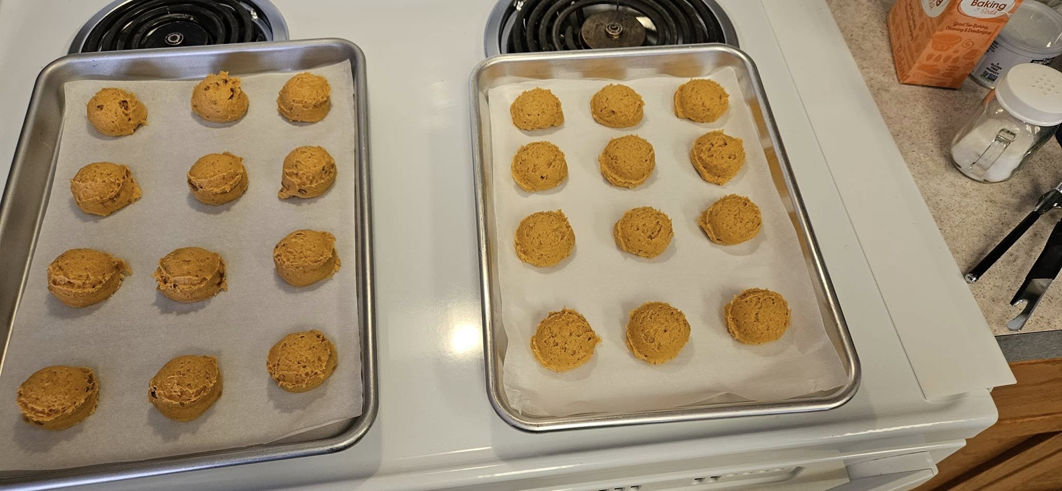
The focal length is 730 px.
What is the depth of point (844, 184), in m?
0.572
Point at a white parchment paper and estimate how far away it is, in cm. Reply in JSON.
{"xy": [650, 278], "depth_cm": 53.5}
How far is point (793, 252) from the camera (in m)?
0.540
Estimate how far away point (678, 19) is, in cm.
64.7
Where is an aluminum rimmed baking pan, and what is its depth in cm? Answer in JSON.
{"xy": [598, 236], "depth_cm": 55.2}
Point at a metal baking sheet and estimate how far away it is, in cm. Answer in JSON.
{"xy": [780, 179], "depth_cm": 56.9}
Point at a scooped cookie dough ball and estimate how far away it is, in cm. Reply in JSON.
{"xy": [85, 276], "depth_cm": 49.3}
